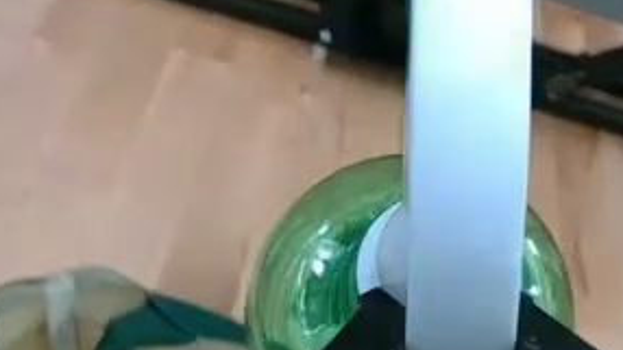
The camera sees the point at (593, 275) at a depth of 52 cm.
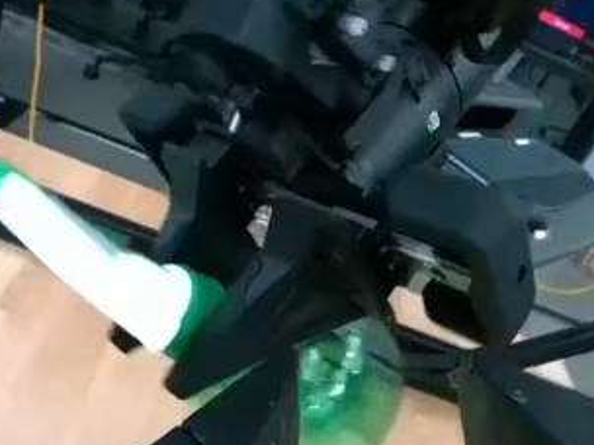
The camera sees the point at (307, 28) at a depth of 20 cm.
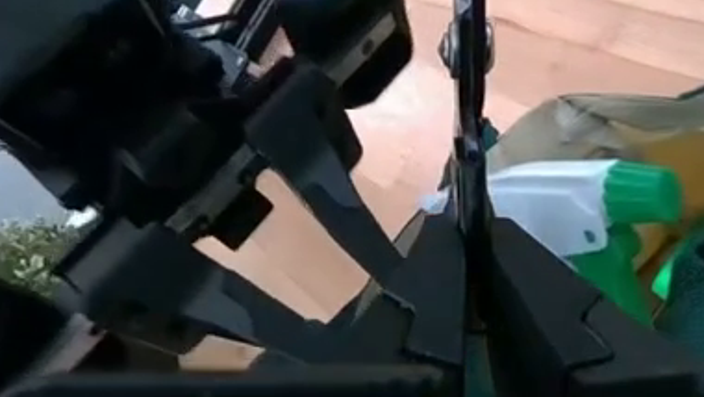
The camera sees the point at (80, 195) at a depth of 17 cm.
